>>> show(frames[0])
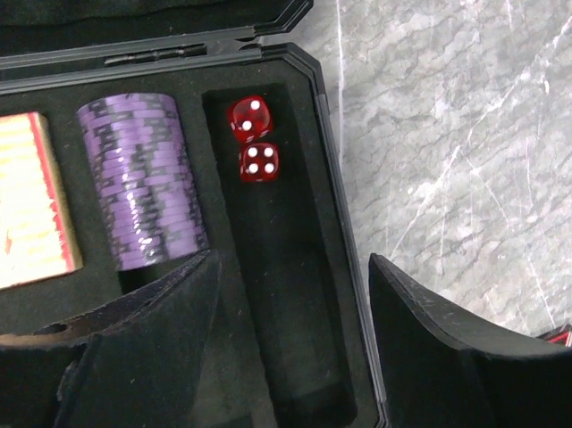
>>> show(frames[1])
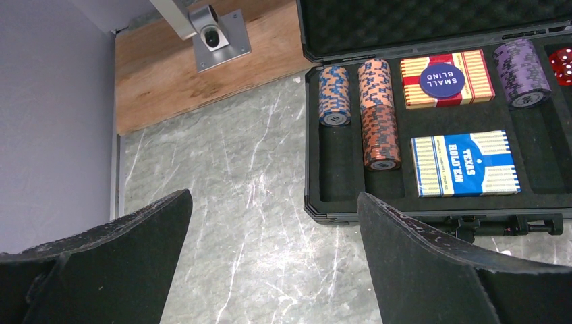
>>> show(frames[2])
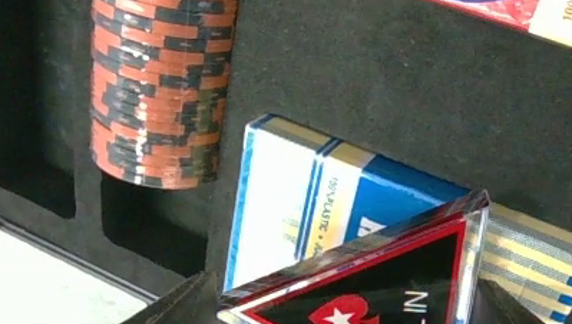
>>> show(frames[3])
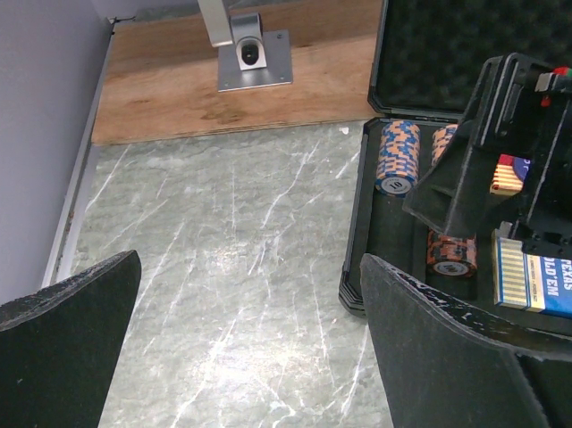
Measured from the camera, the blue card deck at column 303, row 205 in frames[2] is 16 cm away.
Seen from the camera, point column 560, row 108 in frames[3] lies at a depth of 20 cm.
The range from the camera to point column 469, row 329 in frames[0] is 8 cm.
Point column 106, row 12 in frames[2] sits 16 cm from the camera.
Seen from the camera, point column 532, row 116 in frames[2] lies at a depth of 13 cm.
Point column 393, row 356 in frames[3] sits 11 cm from the camera.
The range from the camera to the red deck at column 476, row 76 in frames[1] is 33 cm.
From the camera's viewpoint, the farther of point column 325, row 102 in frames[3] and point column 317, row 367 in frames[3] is point column 325, row 102 in frames[3].
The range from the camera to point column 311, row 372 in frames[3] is 37 cm.
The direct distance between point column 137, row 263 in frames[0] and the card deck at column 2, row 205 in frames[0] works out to 6 cm.
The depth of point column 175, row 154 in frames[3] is 49 cm.
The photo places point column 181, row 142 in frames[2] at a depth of 17 cm.
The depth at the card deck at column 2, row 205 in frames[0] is 16 cm.
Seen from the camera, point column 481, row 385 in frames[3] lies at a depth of 7 cm.
